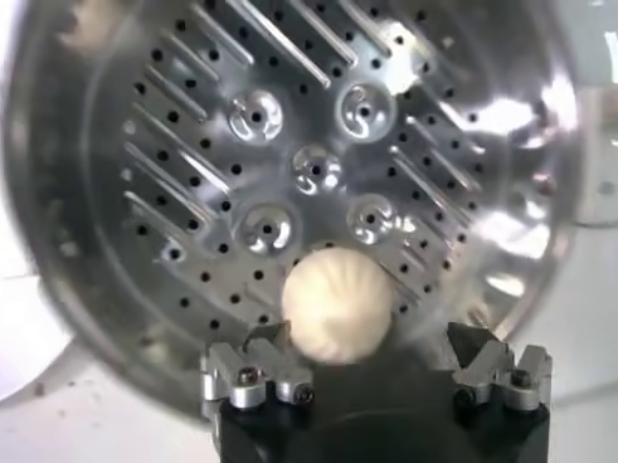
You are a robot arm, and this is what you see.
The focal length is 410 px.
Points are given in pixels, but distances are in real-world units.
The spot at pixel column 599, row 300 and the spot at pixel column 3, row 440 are 73.2 cm apart.
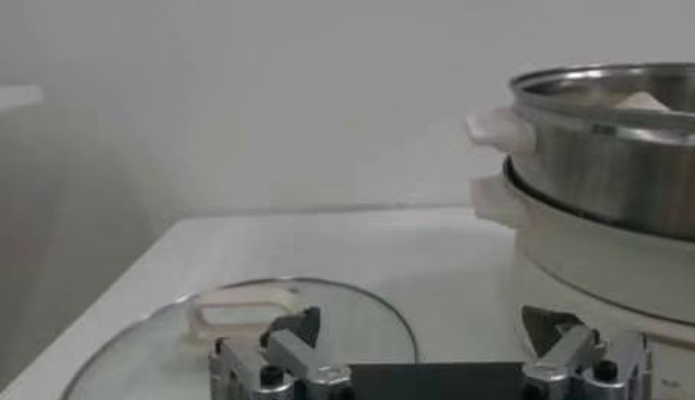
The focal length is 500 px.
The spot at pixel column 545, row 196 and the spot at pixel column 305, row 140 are 44.9 cm apart.
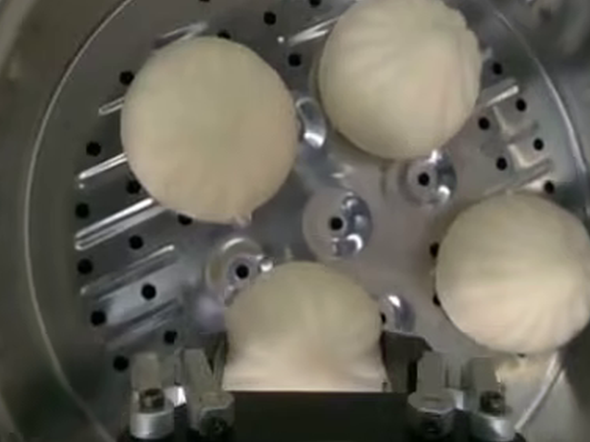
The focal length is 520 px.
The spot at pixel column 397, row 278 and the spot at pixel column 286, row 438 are 12.6 cm apart.
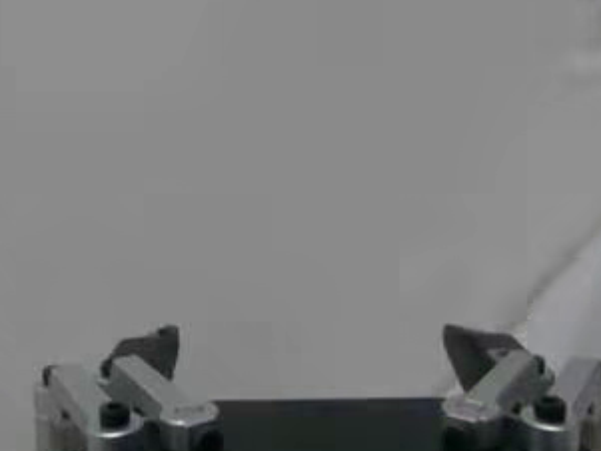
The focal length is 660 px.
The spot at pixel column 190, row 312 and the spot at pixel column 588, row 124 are 43.8 cm apart.
